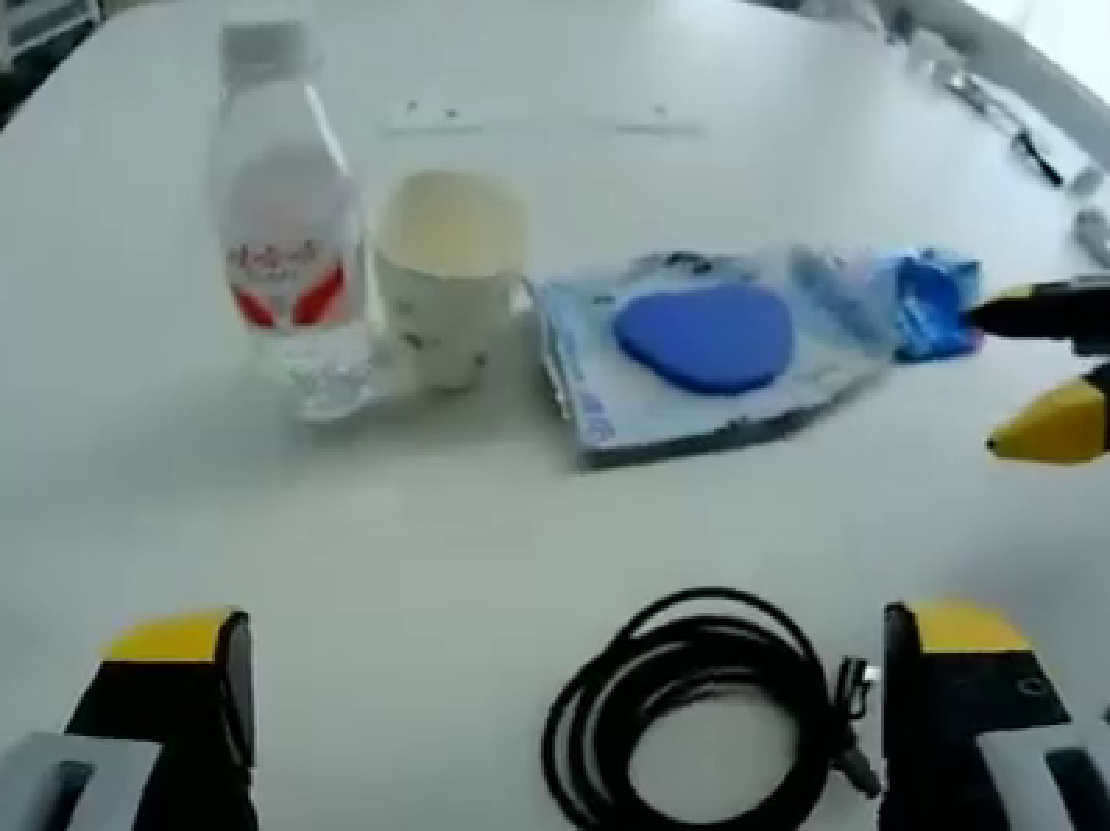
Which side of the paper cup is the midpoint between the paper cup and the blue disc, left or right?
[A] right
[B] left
A
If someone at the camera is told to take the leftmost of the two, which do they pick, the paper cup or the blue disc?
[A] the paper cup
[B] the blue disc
A
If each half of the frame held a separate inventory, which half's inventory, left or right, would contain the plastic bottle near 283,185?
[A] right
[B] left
B
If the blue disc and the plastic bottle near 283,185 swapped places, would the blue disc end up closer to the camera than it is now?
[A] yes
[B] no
A
